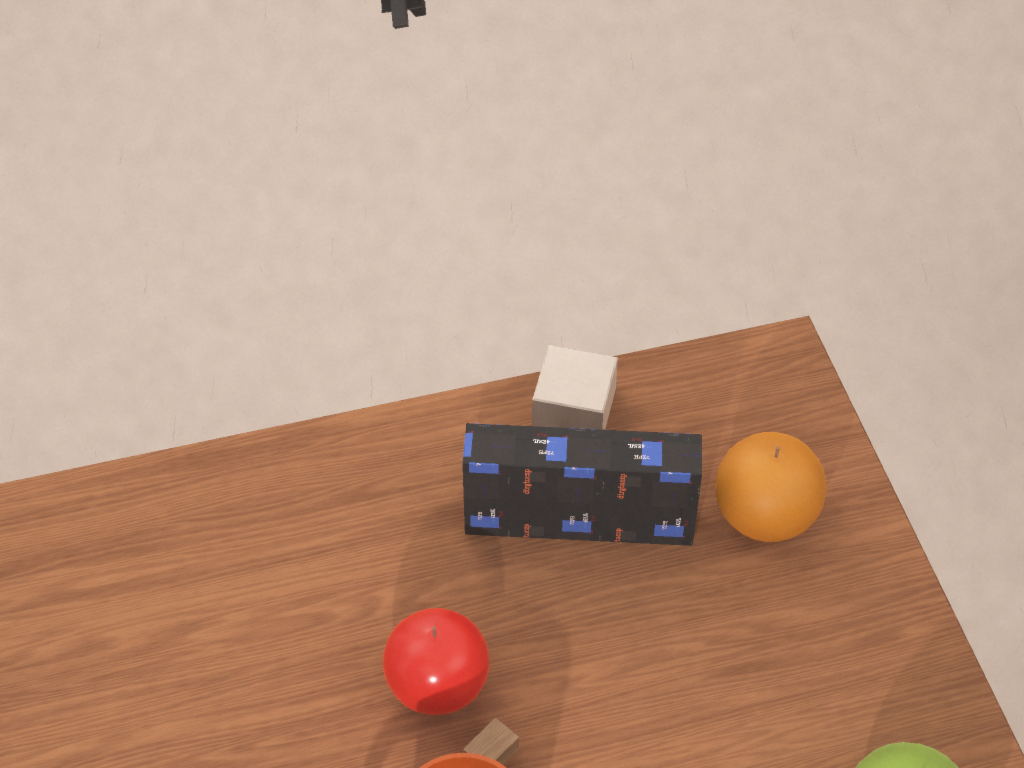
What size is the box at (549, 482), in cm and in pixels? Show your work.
Actual size ≈ 16.8 cm
Edges: (463, 478), (699, 490)
Size in pixels = √((699 − 463)² + (490 − 478)²) = 236 px
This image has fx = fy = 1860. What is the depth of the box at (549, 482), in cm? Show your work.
Distance from the camera = focal length × actual size ÷ size in pixels = 1860 × 16.8 ÷ 236 = 132.4 cm
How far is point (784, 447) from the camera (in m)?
1.340
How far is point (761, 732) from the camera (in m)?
1.278
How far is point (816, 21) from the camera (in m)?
2.795
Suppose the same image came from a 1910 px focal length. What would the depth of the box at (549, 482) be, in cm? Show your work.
Distance from the camera = focal length × actual size ÷ size in pixels = 1910 × 16.8 ÷ 236 = 136.0 cm
